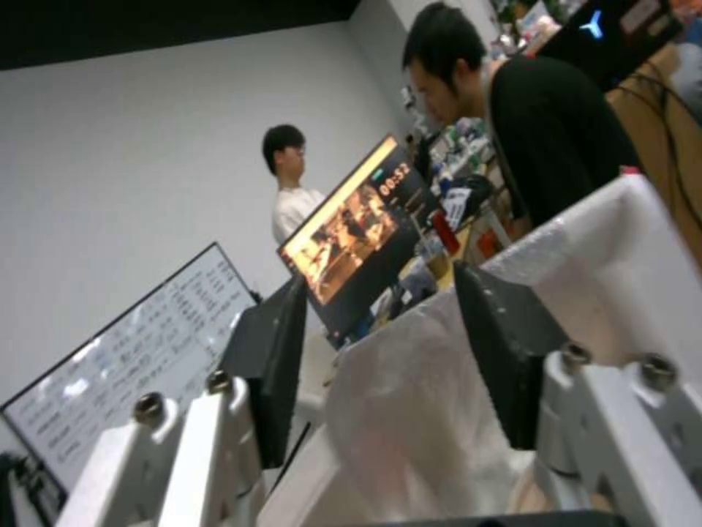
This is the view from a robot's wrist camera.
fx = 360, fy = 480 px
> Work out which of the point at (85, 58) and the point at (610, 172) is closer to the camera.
The point at (610, 172).
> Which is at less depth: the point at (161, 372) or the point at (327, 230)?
The point at (327, 230).
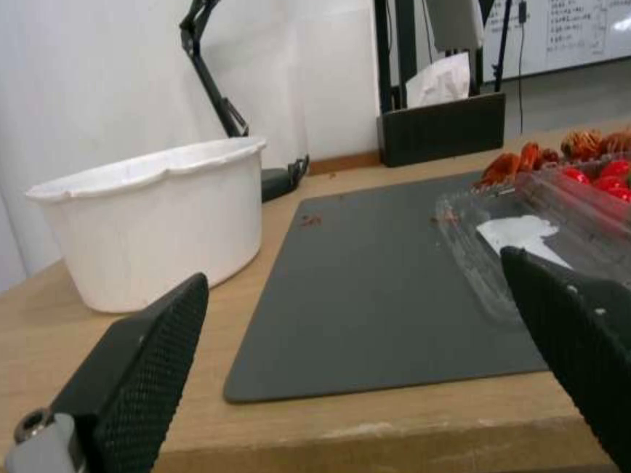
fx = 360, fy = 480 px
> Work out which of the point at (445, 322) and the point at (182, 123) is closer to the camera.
The point at (445, 322).
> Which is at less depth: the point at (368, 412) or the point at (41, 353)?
The point at (368, 412).
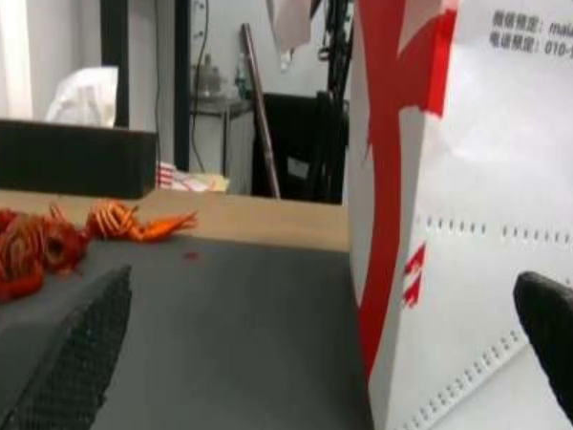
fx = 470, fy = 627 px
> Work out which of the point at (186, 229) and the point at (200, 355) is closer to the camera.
The point at (200, 355).
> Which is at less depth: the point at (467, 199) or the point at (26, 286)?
The point at (467, 199).
